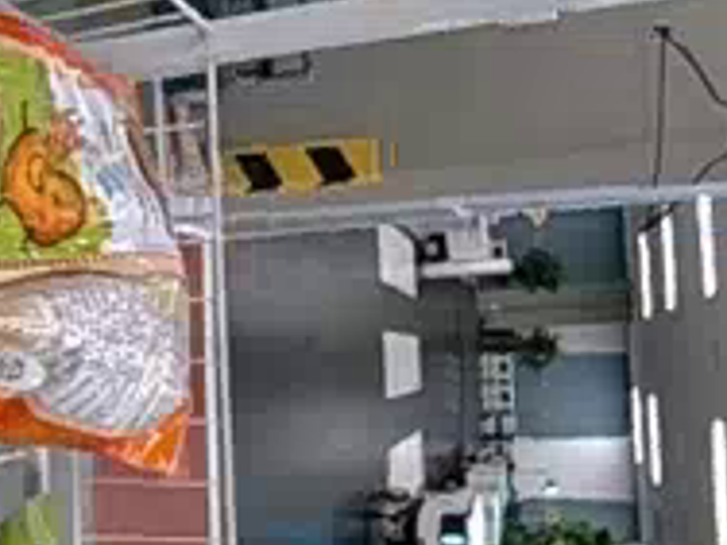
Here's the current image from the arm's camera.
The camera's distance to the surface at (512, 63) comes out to 2010 mm.
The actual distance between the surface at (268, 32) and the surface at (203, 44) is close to 31 mm.
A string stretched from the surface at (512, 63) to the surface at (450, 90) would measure 146 mm.
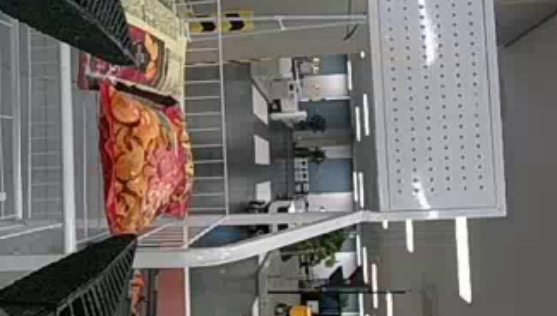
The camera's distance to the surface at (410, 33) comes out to 584 mm.
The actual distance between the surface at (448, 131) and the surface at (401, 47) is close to 152 mm.
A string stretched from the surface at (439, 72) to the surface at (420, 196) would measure 198 mm.
